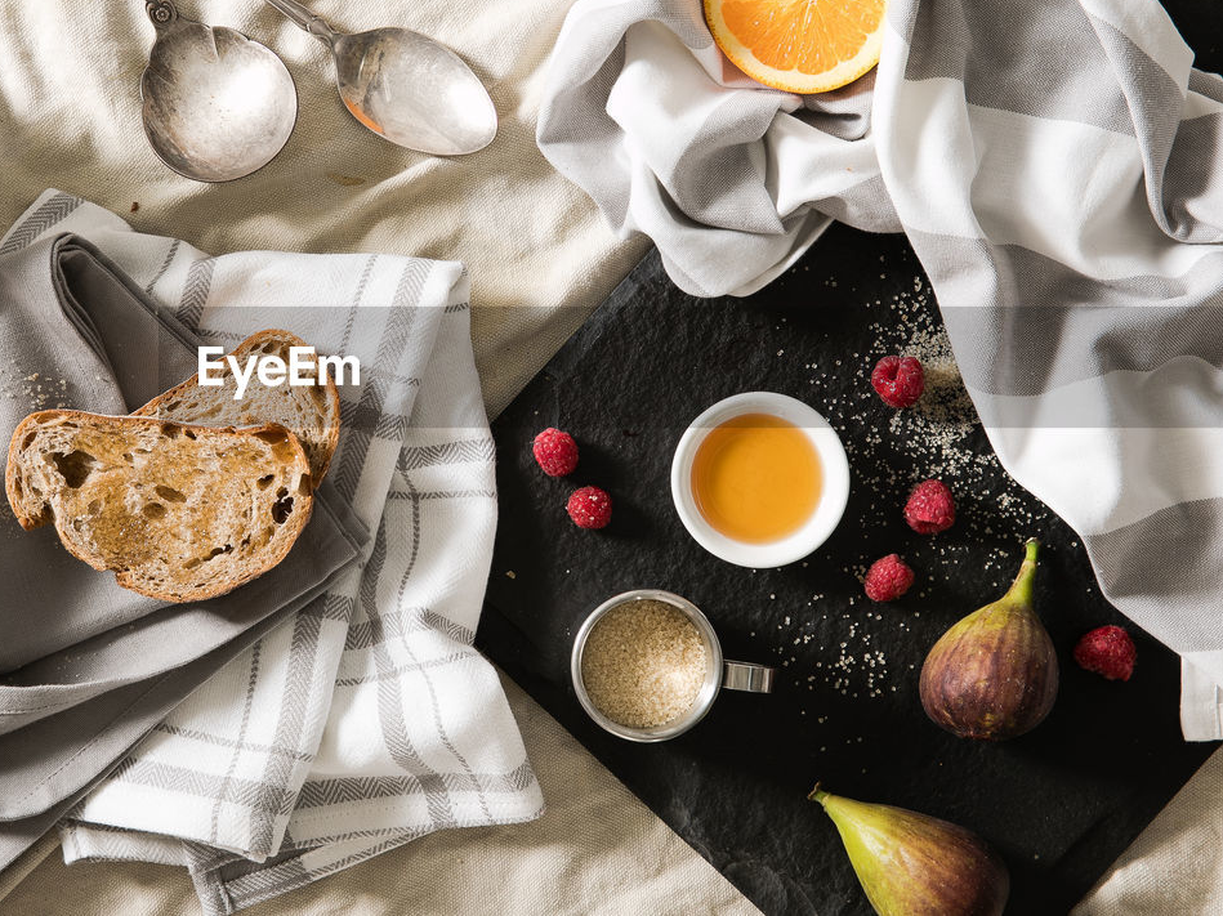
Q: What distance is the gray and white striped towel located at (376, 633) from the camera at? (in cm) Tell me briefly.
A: The depth is 62.1 centimeters.
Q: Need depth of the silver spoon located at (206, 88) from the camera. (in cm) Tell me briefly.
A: I'd estimate 63.2 centimeters.
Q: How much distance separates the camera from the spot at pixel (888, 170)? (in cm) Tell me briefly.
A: Approximately 58.9 centimeters.
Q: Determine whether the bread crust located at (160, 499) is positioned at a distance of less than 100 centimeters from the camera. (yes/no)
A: Yes
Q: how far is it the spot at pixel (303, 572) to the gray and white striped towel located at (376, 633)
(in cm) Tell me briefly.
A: ~4.1 centimeters
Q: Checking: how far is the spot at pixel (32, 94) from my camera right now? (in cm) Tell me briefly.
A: I'd say 64.0 centimeters.
